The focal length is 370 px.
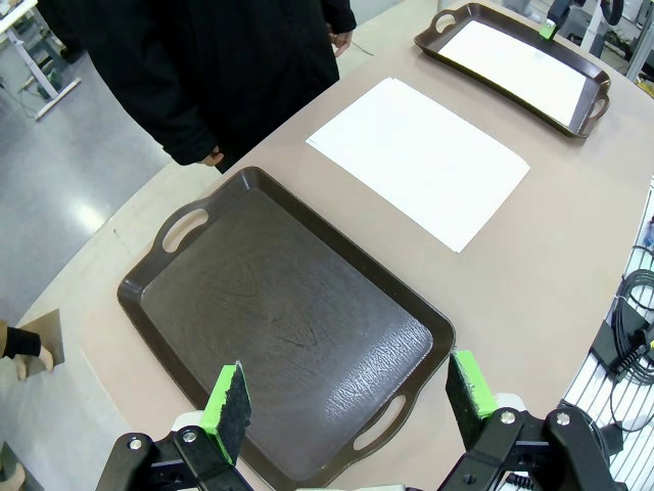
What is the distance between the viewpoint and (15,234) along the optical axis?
1.75 m

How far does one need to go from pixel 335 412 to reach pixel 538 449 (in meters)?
0.36

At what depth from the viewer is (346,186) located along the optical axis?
0.54 m

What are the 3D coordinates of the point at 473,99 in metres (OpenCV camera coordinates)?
(0.270, -0.271, 0.597)

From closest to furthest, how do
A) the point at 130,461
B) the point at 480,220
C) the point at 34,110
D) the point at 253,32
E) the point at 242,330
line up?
the point at 130,461, the point at 242,330, the point at 480,220, the point at 253,32, the point at 34,110

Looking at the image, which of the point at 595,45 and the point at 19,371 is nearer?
the point at 19,371

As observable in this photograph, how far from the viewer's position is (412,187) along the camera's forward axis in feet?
1.74

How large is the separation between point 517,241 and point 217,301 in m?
0.43

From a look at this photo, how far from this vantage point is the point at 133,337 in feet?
1.56

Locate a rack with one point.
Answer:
(582,391)

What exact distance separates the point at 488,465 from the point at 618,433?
0.67 m

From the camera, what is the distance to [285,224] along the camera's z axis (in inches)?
20.46

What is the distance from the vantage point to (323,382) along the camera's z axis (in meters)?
0.43

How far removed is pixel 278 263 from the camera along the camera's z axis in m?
0.50

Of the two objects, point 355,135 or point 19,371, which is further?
point 19,371

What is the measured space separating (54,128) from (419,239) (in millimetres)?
2838

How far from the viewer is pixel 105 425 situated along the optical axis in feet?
4.06

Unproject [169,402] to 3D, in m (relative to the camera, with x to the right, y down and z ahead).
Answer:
(-0.208, 0.205, 0.434)
